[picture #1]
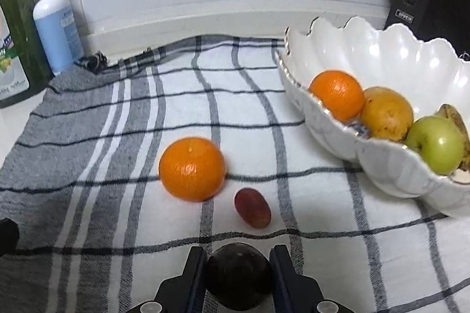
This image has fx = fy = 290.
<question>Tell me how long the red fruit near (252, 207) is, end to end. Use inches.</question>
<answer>1.2 inches.</answer>
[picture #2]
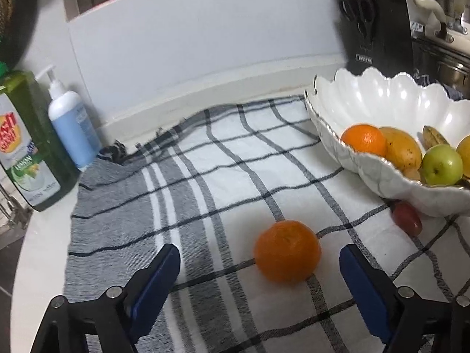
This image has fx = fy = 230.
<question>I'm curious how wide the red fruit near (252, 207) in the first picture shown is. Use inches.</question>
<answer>0.8 inches.</answer>
